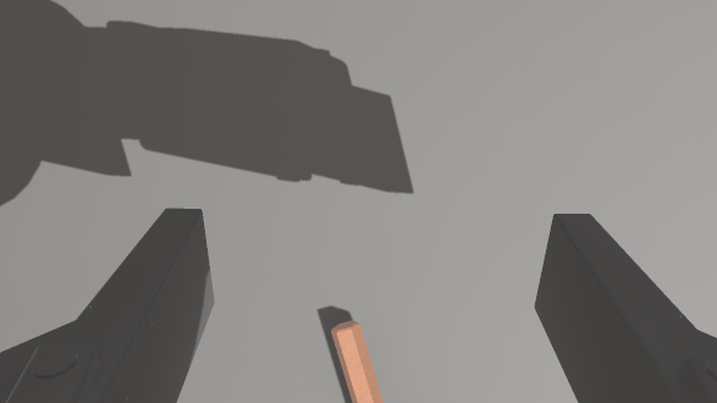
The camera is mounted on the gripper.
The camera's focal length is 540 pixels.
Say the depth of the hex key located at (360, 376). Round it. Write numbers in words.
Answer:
Fourteen centimetres
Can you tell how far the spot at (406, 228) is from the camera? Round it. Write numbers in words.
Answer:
Fourteen centimetres
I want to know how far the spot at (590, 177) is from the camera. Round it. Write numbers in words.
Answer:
Fourteen centimetres
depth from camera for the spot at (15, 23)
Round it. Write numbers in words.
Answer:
Fifteen centimetres
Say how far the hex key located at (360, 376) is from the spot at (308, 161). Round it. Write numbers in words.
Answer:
Six centimetres
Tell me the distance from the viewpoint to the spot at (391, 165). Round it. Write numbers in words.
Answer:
Fourteen centimetres
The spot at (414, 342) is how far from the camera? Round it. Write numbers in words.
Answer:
Fourteen centimetres
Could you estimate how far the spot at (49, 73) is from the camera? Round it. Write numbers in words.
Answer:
Fifteen centimetres
